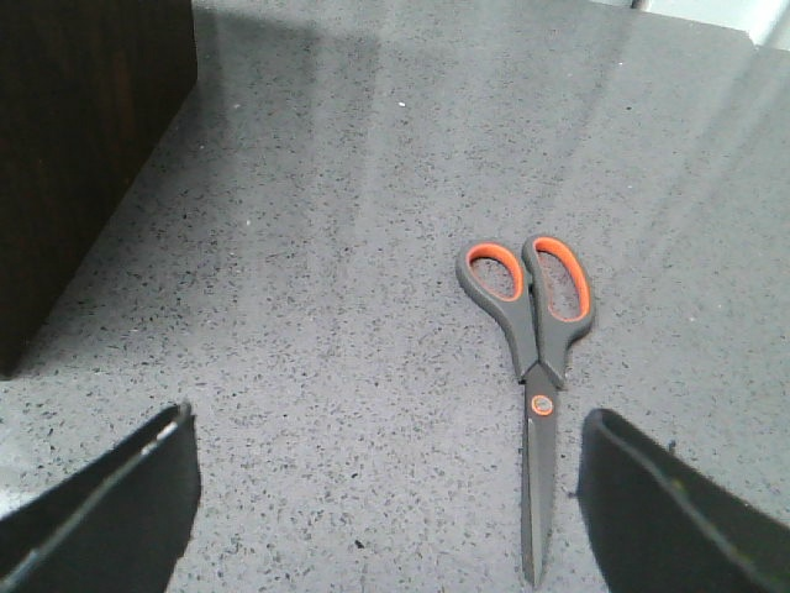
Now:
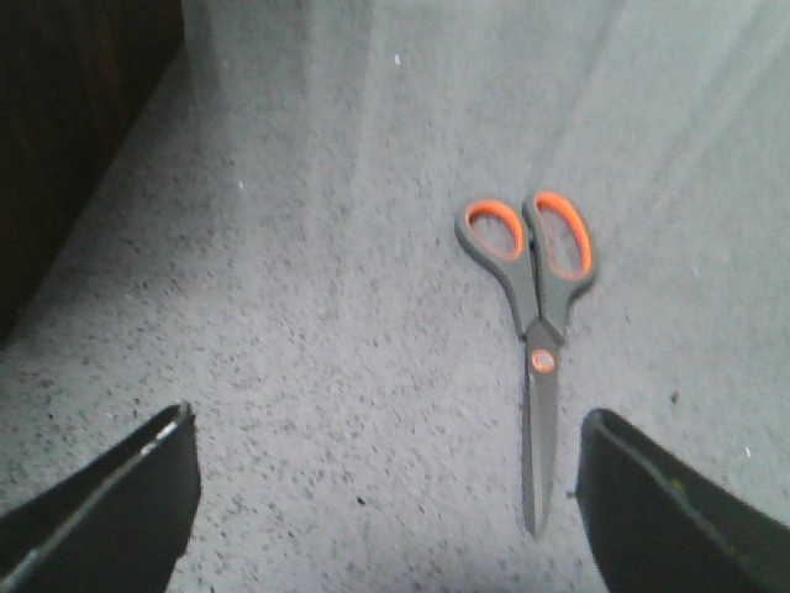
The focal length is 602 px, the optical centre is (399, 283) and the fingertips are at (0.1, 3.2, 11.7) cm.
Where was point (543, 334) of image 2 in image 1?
[542, 378]
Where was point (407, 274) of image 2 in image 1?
[409, 314]
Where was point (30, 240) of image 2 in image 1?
[43, 272]
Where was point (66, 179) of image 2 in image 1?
[80, 214]
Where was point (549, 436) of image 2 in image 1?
[548, 483]
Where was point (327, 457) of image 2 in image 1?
[326, 498]
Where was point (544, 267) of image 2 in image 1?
[543, 311]
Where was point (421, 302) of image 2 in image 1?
[422, 342]
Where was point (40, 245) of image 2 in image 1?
[52, 277]
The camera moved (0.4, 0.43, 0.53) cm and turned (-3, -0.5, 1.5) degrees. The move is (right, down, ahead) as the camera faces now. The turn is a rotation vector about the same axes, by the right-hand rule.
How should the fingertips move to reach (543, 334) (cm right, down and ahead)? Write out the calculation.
Same point in image 1: (542, 378)
Lens distortion: small
Corrected for the turn = (542, 378) rotated by (3, 0.5, -1.5) degrees = (549, 342)
Parallax in y = 342 - 334 = 8 px, too small to triangulate
Depth by eye ~ 30.0 cm
Right of the camera = (x - centre x) * depth / focal length = (543 - 399) * 30.0 / 602 = 7.2 cm
Down from the camera = (y - centre y) * depth / focal length = (334 - 283) * 30.0 / 602 = 2.5 cm
From the fingertips = (right, down, depth) - fingertips = (7.2, 2.5, 30.0) - (0.1, 3.2, 11.7) = (7.1, -0.7, 18.3) cm
Between the fingers? no
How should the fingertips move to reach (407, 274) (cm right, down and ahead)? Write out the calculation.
Same point in image 1: (409, 314)
Lens distortion: small
Corrected for the turn = (409, 314) rotated by (3, 0.5, -1.5) degrees = (415, 282)
Parallax in x = 415 - 407 = 8 px, too small to triangulate
Depth by eye ~ 32.0 cm
Right of the camera = (x - centre x) * depth / focal length = (407 - 399) * 32.0 / 602 = 0.4 cm
Down from the camera = (y - centre y) * depth / focal length = (274 - 283) * 32.0 / 602 = -0.5 cm
From the fingertips = (right, down, depth) - fingertips = (0.4, -0.5, 32.0) - (0.1, 3.2, 11.7) = (0.3, -3.7, 20.3) cm
Between the fingers? no
